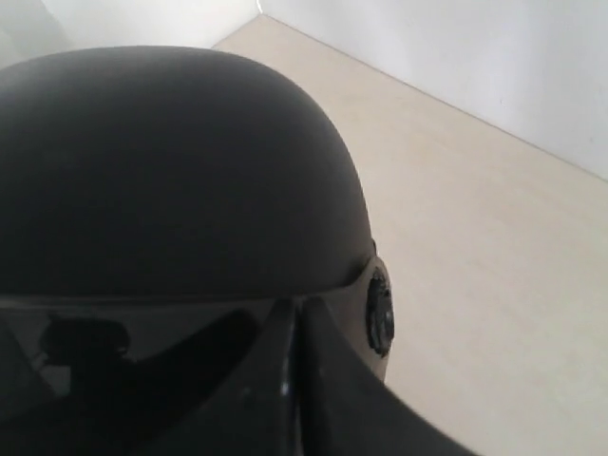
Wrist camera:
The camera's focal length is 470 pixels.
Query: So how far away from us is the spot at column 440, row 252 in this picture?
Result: 0.525 metres
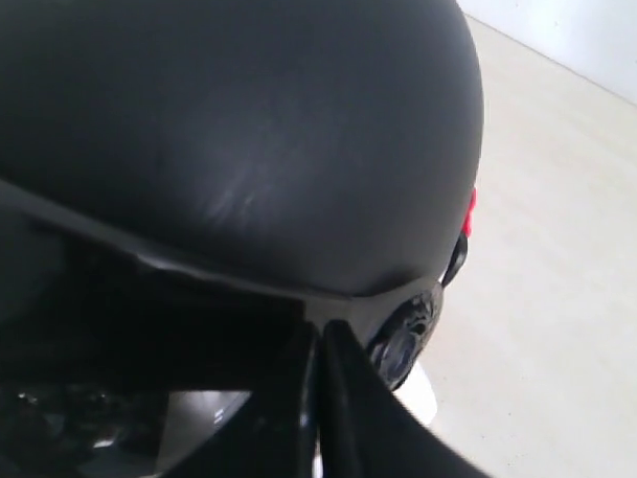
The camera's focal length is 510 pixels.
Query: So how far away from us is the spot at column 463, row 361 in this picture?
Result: 0.428 metres
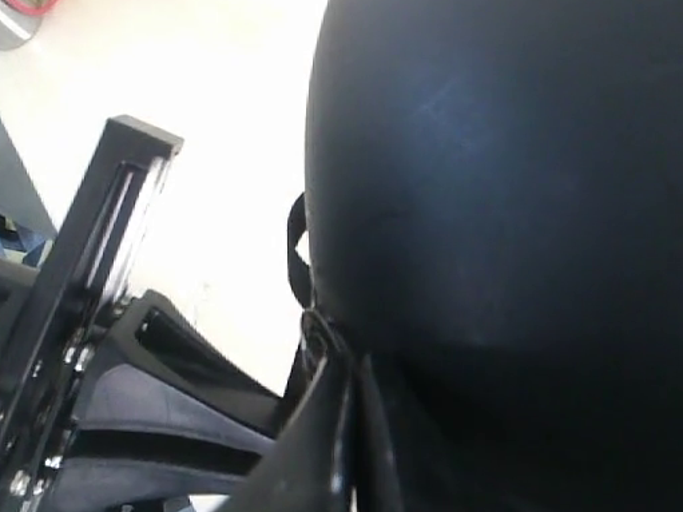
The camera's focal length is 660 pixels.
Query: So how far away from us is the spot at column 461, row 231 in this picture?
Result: 0.096 metres
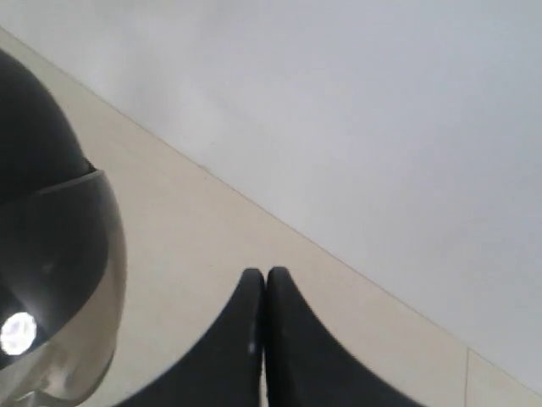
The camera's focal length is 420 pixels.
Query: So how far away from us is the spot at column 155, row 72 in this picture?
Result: 0.645 metres
